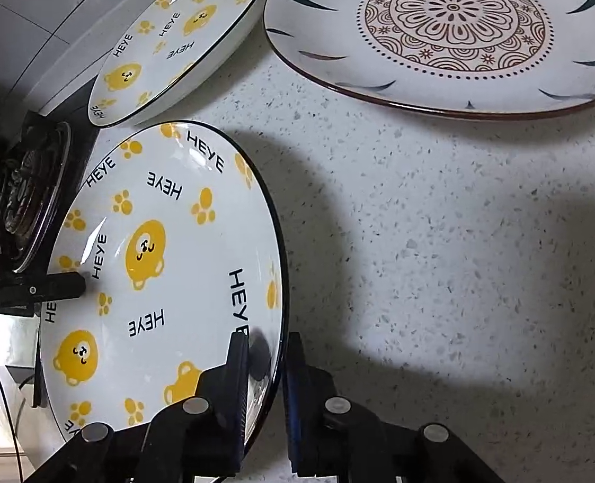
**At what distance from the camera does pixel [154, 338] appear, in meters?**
Around 0.180 meters

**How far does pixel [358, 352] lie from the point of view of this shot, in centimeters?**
Around 13.3 centimeters

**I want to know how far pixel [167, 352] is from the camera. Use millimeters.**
Around 173 millimeters

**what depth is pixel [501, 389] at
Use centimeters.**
Around 10.2 centimeters

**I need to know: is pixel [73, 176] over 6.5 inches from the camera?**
Yes

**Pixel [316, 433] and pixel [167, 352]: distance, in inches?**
Around 4.9 inches

